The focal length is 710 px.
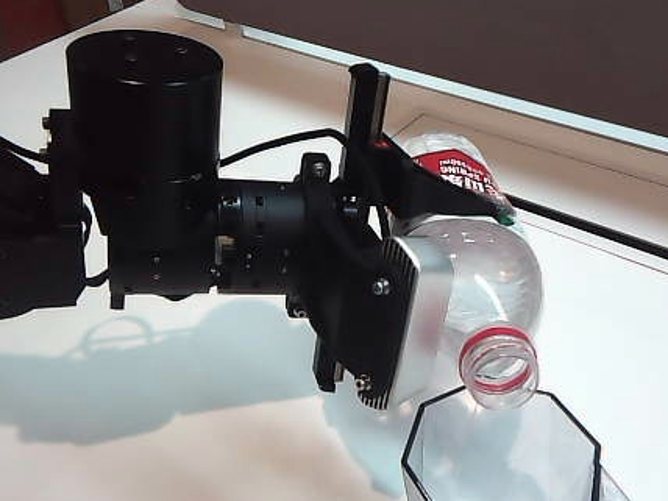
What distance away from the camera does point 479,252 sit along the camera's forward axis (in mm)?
309

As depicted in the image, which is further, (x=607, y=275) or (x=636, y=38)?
(x=636, y=38)

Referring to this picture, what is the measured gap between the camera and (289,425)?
43.8 cm

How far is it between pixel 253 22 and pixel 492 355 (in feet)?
2.29

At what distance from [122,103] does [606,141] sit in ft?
1.68

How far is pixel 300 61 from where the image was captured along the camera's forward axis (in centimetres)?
85.0

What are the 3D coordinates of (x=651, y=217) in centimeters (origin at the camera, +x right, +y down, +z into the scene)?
(25.7, -2.6, 57.5)

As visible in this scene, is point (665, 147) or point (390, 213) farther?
point (665, 147)

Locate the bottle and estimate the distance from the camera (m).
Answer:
(493, 277), 0.304 m

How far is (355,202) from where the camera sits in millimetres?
333

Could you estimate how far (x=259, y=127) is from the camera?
2.414ft

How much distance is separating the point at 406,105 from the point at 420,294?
0.51 meters

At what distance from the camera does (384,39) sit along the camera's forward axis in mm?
765

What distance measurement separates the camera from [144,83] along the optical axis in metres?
0.28

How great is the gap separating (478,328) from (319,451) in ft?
0.55

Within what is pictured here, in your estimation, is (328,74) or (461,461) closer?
(461,461)

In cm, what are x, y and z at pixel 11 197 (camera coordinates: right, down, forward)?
(-14.1, -2.3, 31.6)

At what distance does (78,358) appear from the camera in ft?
1.63
